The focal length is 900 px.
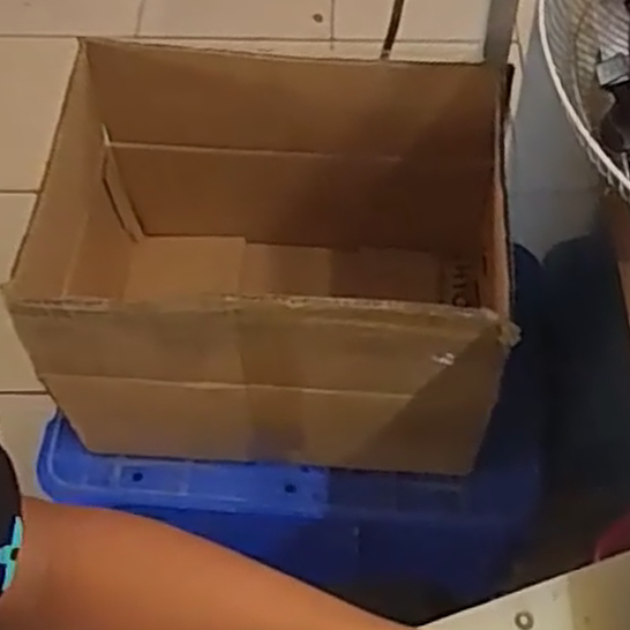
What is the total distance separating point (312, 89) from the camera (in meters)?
0.947

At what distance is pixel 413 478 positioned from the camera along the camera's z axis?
1.019 metres

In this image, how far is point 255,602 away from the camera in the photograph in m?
0.424

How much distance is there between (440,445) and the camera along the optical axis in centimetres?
94.5

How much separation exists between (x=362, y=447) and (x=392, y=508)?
0.093 metres

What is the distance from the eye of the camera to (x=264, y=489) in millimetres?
1042

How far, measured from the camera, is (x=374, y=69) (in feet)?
2.986

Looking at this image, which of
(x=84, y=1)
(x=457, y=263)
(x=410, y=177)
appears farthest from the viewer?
(x=84, y=1)

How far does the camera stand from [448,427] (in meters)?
0.906

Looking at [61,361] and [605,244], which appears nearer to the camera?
[61,361]

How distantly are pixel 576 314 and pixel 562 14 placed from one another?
572mm

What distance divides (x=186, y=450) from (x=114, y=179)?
33.8 cm

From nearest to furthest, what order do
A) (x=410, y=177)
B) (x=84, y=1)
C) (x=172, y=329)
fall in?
(x=172, y=329)
(x=410, y=177)
(x=84, y=1)

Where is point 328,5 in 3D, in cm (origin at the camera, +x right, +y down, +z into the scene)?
(3.0, -68.5, 198.8)

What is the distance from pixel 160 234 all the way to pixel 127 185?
10.4 cm

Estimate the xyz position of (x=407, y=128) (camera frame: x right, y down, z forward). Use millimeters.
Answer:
(101, -203, 973)

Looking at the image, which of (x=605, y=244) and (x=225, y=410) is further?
(x=605, y=244)

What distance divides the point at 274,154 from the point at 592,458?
55.4 cm

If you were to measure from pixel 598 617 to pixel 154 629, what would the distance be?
0.989 ft

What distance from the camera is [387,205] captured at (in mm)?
1096

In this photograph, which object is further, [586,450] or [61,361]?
[586,450]

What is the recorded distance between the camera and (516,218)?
5.174ft

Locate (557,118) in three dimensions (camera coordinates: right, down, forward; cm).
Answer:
(38.7, -31.4, 141.4)
